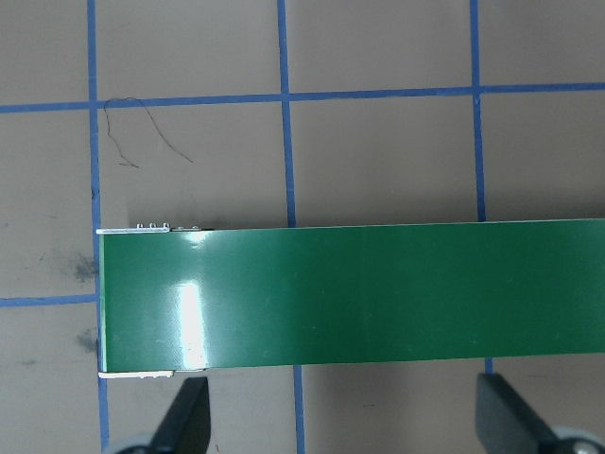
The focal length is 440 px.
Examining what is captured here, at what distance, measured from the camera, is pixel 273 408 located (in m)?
0.542

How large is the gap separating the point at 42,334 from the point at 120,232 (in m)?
0.190

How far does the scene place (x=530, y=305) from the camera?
482 millimetres

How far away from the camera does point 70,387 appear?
21.15 inches

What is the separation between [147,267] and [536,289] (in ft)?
1.400

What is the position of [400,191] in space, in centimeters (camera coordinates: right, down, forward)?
(11.7, -4.2, 55.2)

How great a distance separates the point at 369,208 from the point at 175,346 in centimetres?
27.9

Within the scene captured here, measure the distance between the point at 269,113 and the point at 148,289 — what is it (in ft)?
0.843

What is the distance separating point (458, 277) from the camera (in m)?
0.481

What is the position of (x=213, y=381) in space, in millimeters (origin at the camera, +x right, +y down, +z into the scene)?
(-117, 195, 541)

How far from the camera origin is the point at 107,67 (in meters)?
0.547

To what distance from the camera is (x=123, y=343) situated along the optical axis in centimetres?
47.2

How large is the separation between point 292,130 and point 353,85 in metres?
0.095

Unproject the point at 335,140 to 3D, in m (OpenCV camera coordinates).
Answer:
(0.034, -0.106, 0.552)

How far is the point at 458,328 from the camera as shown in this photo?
18.88 inches

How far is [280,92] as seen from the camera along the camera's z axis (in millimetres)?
552

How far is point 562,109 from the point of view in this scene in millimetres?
560

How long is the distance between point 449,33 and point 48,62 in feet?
1.667

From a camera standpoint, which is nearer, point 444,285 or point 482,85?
point 444,285

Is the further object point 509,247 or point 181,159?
point 181,159
